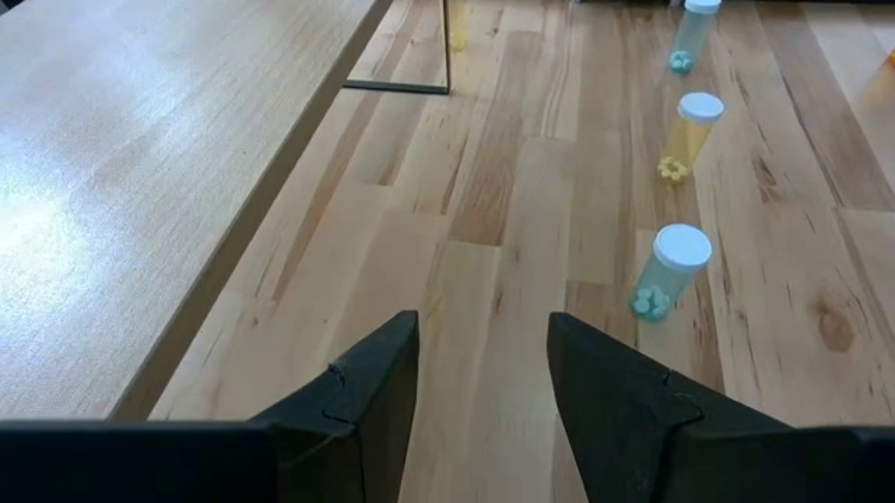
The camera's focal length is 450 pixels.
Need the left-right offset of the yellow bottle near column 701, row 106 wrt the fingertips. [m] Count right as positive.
+0.152
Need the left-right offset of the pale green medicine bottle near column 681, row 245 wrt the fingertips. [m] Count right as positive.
+0.107
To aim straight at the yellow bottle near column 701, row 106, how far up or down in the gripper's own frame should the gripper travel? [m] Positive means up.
+0.047
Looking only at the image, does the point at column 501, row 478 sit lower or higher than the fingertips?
lower
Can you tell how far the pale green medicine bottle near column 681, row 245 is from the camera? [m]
0.228
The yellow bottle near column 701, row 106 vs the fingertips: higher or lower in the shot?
higher
